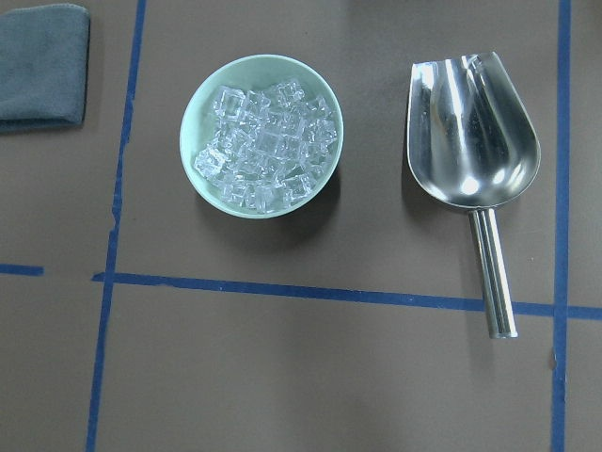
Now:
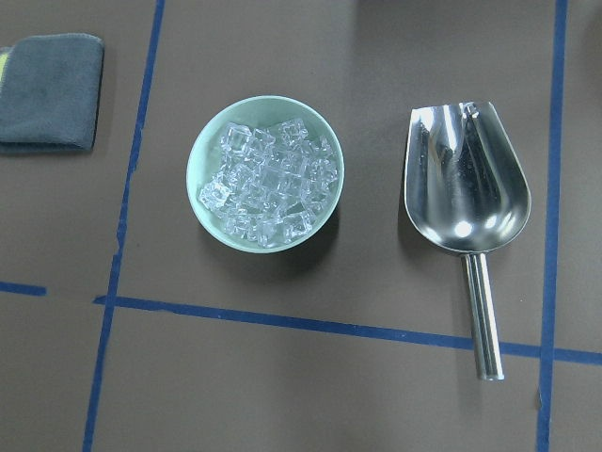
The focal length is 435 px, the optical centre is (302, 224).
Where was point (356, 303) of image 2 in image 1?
[360, 269]
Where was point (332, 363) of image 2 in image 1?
[338, 330]
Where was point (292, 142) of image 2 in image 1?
[288, 104]
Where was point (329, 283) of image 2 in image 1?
[333, 250]
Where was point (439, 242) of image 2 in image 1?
[445, 200]
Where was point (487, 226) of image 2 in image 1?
[495, 181]
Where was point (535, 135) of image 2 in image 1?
[542, 86]
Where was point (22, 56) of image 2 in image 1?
[5, 30]
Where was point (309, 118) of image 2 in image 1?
[305, 76]
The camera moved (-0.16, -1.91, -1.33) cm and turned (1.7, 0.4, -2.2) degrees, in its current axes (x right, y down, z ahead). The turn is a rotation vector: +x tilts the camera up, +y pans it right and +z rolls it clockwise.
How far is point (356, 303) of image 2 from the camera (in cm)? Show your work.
Match in image 1: (360, 269)
Lens distortion: small
Without the rotation = (360, 269) rotated by (-1.7, -0.4, 2.2) degrees = (355, 284)
Parallax in y = 284 − 303 = -19 px
Pixels from centre = 284 − 224 = 60 px
Depth = (focal length × move down − pixels from centre × move ahead) ÷ parallax = (435 × (-1.91) − 60 × (-1.33)) ÷ (-19) = (-830.85 − (-79.8)) ÷ (-19) = -751.05 ÷ (-19) = 39.5 cm
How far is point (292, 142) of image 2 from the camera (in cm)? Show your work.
Match in image 1: (288, 104)
Lens distortion: small
Without the rotation = (288, 104) rotated by (-1.7, -0.4, 2.2) degrees = (289, 117)
Parallax in y = 117 − 142 = -25 px
Pixels from centre = 117 − 224 = -107 px
Depth = (focal length × move down − pixels from centre × move ahead) ÷ parallax = (435 × (-1.91) − (-107) × (-1.33)) ÷ (-25) = (-830.85 − 142.31) ÷ (-25) = -973.16 ÷ (-25) = 38.9 cm
